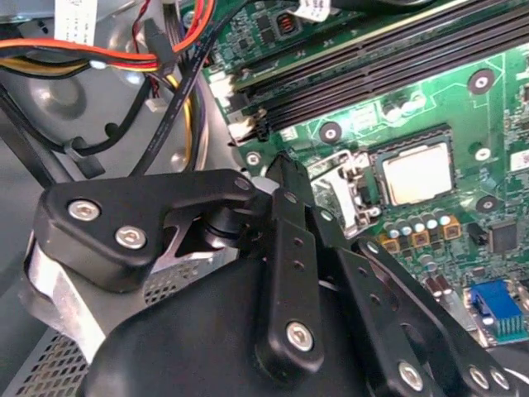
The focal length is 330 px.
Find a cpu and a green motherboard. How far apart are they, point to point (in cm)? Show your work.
Cpu: at (418, 175), depth ≈ 17.9 cm
Green motherboard: at (463, 108), depth ≈ 16.6 cm
Gap across the image ≈ 3.8 cm
Depth gap = 17.9 - 16.6 = 1.3 cm
Distance = sqrt(gap across the image^2 + depth gap^2) = sqrt(3.8^2 + 1.3^2) = 4.0 cm
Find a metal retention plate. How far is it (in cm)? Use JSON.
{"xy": [343, 197], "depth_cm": 19.1}
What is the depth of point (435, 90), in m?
0.16
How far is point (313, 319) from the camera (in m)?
0.07
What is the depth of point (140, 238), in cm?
7.3
